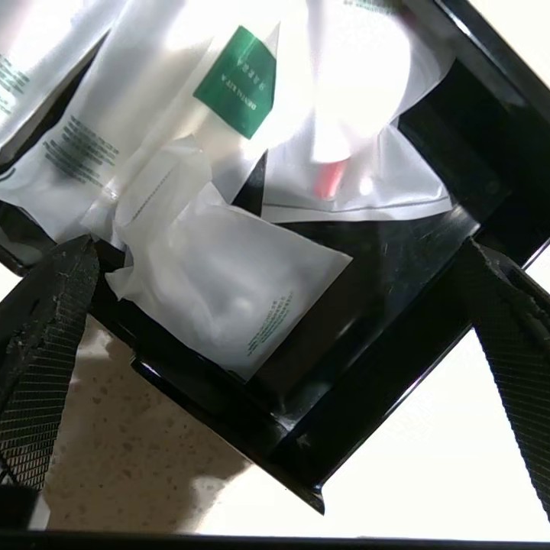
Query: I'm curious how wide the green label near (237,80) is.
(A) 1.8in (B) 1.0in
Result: (B) 1.0in
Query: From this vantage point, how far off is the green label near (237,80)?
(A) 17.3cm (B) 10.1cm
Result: (A) 17.3cm
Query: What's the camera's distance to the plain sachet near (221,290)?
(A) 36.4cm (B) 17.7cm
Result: (B) 17.7cm
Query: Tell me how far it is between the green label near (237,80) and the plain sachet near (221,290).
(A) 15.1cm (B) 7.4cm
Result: (B) 7.4cm
